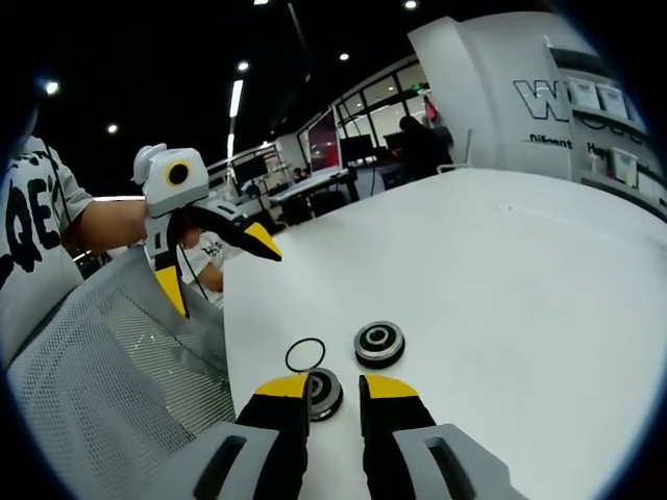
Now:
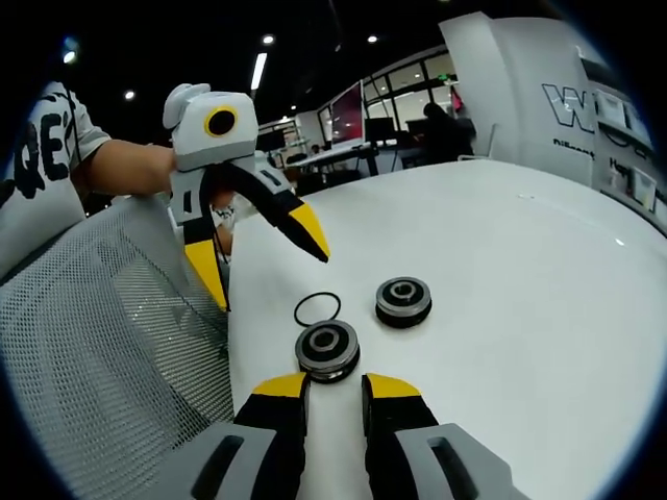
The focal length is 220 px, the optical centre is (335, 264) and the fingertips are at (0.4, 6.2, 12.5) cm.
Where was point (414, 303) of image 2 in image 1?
[388, 346]
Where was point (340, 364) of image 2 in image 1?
[327, 406]
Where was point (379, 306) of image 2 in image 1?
[358, 353]
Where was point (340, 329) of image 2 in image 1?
[323, 377]
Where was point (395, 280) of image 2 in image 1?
[370, 326]
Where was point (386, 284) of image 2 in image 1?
[362, 332]
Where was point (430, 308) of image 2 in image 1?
[405, 346]
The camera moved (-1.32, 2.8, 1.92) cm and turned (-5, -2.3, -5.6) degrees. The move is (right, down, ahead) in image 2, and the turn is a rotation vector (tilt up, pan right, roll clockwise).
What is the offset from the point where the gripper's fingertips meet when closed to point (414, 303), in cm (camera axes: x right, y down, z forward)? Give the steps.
Match in image 1: (388, 346)
Lens distortion: too large to triangulate
Estimated depth ≈ 14.7 cm
Right of the camera ≈ 5.5 cm
Down from the camera ≈ 2.8 cm
From the fingertips = (right, down, depth) - fingertips = (5.5, 2.8, 14.7) - (0.4, 6.2, 12.5) = (5.1, -3.4, 2.2) cm
Is that point where the fingertips would close? no
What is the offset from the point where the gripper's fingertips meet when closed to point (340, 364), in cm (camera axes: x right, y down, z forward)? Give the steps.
Match in image 1: (327, 406)
Lens distortion: too large to triangulate
Estimated depth ≈ 12.1 cm
Right of the camera ≈ 0.3 cm
Down from the camera ≈ 6.0 cm
From the fingertips = (right, down, depth) - fingertips = (0.3, 6.0, 12.1) - (0.4, 6.2, 12.5) = (-0.1, -0.2, -0.4) cm
Is that point where the fingertips would close? yes
